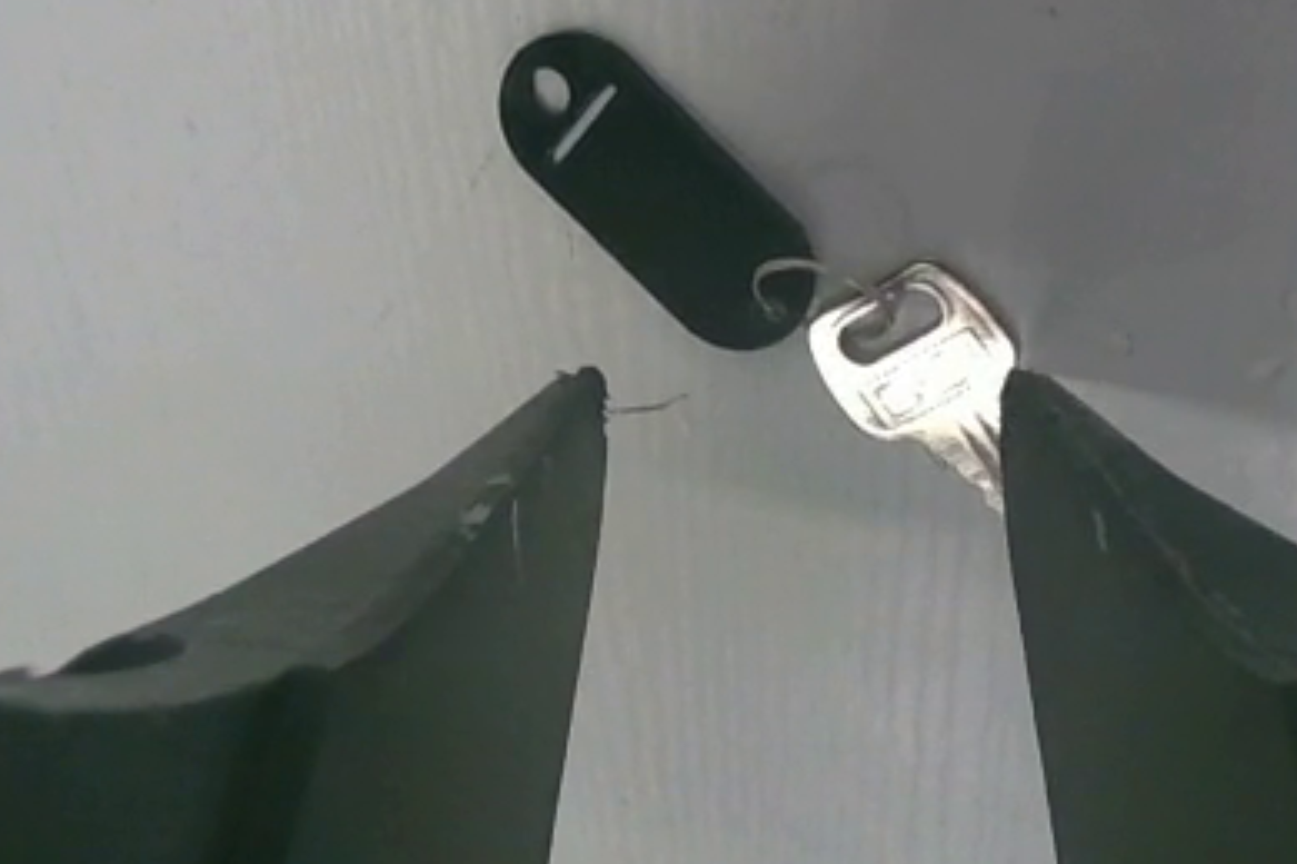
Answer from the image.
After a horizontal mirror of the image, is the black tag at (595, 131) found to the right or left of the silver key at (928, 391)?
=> right
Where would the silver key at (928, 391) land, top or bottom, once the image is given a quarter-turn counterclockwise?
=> top
